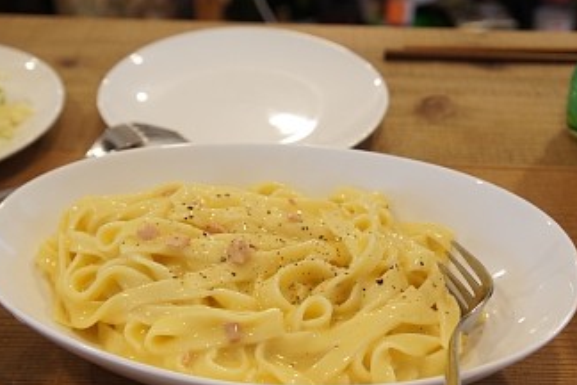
the carbonara pasta @ (255,284) span: 18.3 centimetres.
the wooden chopstick @ (483,54) → the empty white plate @ (248,88) length: 14.2 centimetres.
length (the empty white plate @ (248,88)): 16.4 centimetres.
farther one between the empty white plate @ (248,88) and the white pasta bowl @ (308,172): The empty white plate.
